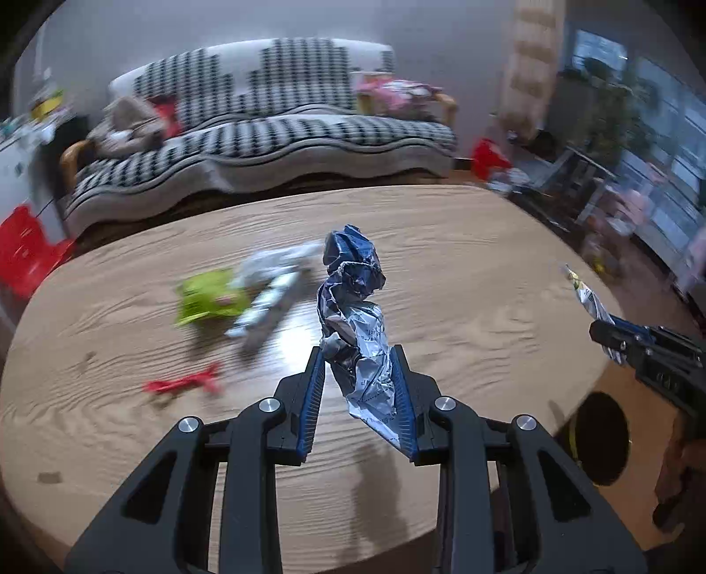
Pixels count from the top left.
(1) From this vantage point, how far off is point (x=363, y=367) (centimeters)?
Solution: 11.4 cm
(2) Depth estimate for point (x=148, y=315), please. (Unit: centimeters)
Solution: 27.1 cm
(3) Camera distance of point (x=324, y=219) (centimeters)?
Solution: 44.4 cm
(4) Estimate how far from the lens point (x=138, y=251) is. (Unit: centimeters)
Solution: 35.9 cm
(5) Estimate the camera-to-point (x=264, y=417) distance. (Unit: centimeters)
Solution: 7.0 cm
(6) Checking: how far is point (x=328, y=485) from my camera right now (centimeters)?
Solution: 17.2 cm
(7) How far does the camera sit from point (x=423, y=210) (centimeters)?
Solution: 49.8 cm
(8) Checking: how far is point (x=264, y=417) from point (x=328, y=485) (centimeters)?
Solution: 15.6 cm
